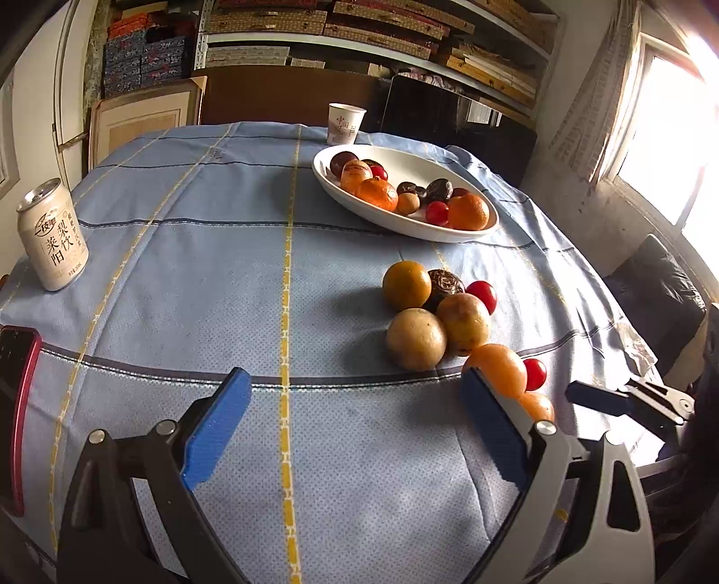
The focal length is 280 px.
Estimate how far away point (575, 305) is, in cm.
28.5
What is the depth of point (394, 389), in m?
0.17
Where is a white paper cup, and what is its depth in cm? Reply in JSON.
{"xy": [345, 118], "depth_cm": 43.6}
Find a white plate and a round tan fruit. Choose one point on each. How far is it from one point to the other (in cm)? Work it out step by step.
White plate: pixel (403, 167), depth ≈ 42.5 cm
Round tan fruit: pixel (415, 333), depth ≈ 16.9 cm
Difference across the image ≈ 24.3 cm
Depth difference = 42.5 − 16.9 = 25.6 cm
Distance = √(difference across the image² + depth difference²) = √(24.3² + 25.6²) = 35.3 cm
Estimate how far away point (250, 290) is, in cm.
19.8
